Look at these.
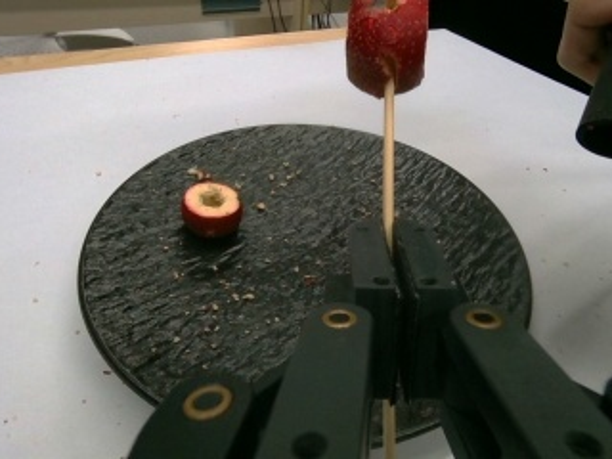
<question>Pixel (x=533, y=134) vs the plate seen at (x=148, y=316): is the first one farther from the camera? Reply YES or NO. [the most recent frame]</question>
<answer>YES</answer>
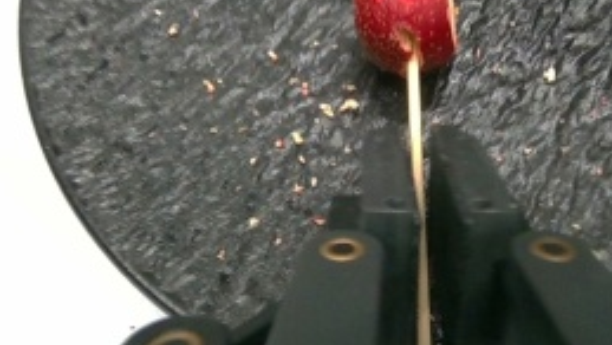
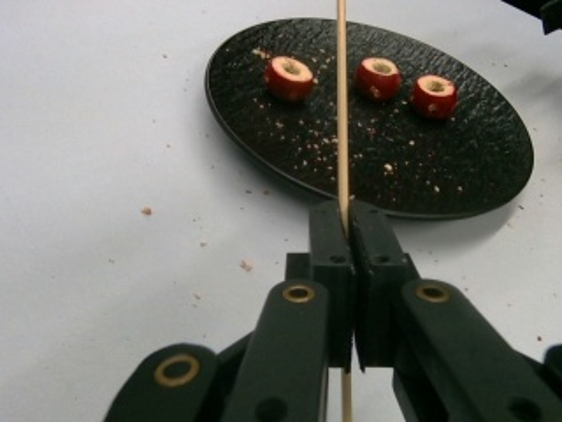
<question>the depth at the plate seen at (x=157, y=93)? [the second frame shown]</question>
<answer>0.123 m</answer>
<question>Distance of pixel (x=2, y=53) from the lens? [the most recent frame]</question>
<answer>0.249 m</answer>
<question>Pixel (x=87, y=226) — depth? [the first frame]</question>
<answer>0.231 m</answer>
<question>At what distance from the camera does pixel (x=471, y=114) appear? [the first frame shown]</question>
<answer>0.371 m</answer>
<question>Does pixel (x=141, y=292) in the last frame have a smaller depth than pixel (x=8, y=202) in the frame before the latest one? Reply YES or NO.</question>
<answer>NO</answer>
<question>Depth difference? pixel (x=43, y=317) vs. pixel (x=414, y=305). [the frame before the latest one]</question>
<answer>0.046 m</answer>
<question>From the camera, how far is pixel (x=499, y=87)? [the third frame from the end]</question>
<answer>0.422 m</answer>
